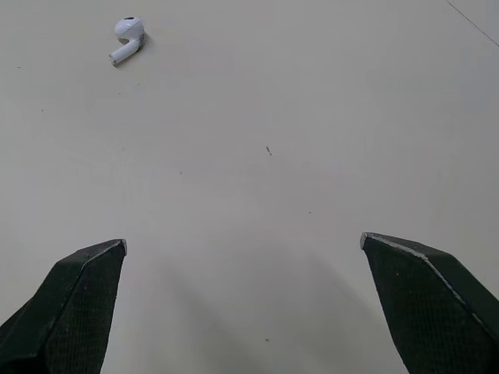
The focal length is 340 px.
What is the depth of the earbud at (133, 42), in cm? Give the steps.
Actual size ≈ 1.5 cm
Edges: (118, 40), (143, 44)
Size in pixels = √((143 - 118)² + (44 - 40)²) = 25 px
Distance = focal length × actual size / size in pixels = 340 × 1.5 / 25 = 20.4 cm
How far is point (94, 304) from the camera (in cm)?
7.7
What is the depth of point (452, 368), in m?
0.064
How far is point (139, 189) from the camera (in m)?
0.167
